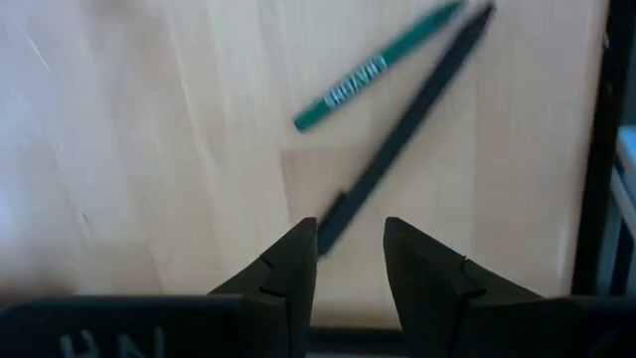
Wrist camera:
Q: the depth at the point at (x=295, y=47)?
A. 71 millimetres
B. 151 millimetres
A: B
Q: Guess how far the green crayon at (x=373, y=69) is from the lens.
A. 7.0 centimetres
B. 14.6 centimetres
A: B
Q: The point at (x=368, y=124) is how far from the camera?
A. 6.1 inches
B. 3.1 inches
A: A
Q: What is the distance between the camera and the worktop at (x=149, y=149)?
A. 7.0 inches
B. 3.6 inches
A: A
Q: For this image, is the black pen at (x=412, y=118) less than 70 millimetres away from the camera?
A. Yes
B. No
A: B
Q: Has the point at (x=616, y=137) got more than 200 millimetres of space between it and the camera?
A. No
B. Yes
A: A
